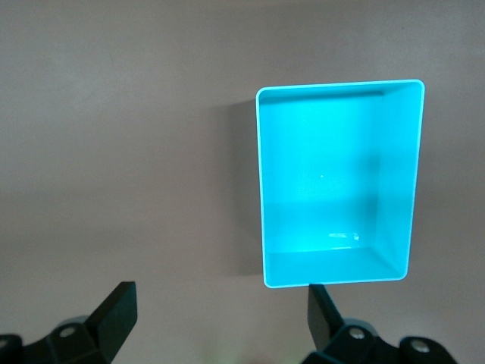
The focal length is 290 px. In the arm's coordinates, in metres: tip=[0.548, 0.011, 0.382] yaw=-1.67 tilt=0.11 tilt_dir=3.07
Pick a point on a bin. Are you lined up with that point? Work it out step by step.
Bin: at (413, 182)
Going straight down, the gripper lands at: (234, 175)
Gap right in the picture ≈ 0.249 m
Gap up in the picture ≈ 0.004 m
Picture right, in the arm's axes = (cos(yaw), sin(yaw)) = (cos(-1.67), sin(-1.67)) = (-0.099, -0.995)
Picture up, in the arm's axes = (-sin(yaw), cos(yaw)) = (0.995, -0.099)
Move = gap right · picture right + gap up · picture up = 0.249 · (-0.099, -0.995) + 0.004 · (0.995, -0.099) = (-0.021, -0.248) m
Goal = tip + move = (0.548, 0.011) + (-0.021, -0.248) = (0.527, -0.237) m
Distance to move = √((-0.021)² + (-0.248)²) = 0.249 m
Lined up (within 0.02 m)? 0.249 ≥ 0.02, so no
